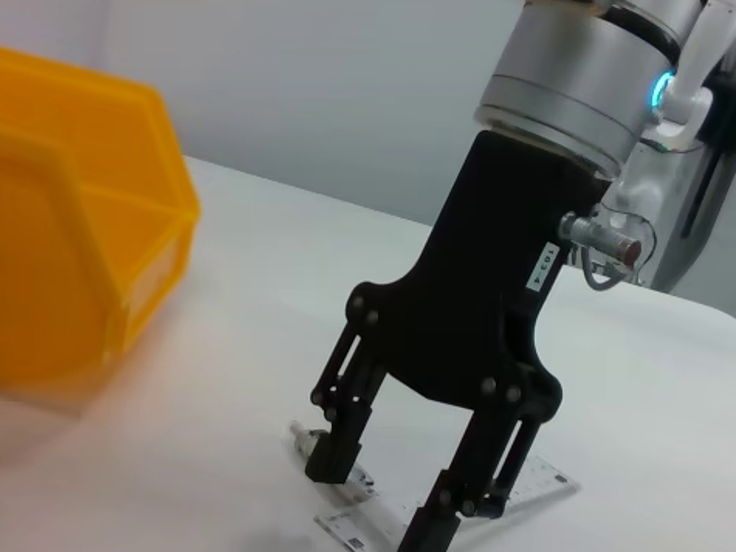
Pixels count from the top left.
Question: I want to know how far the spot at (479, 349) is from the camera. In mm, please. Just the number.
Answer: 317

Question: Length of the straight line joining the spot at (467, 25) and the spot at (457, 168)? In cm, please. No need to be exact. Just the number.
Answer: 13

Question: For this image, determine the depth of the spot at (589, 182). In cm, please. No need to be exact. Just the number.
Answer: 31

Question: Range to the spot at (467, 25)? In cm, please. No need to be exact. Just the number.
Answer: 86

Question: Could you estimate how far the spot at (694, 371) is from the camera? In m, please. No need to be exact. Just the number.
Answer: 0.66

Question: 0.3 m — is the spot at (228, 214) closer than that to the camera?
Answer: no

